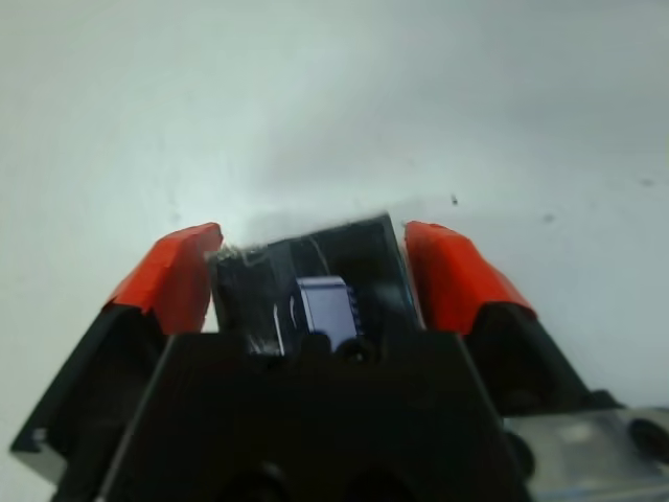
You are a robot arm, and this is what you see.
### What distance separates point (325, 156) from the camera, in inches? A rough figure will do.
5 in

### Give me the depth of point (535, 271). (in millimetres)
104 mm

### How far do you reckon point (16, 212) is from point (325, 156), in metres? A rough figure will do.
0.14 m

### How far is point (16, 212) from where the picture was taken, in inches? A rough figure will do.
6 in

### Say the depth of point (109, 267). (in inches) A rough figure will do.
5 in

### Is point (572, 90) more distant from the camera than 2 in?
yes

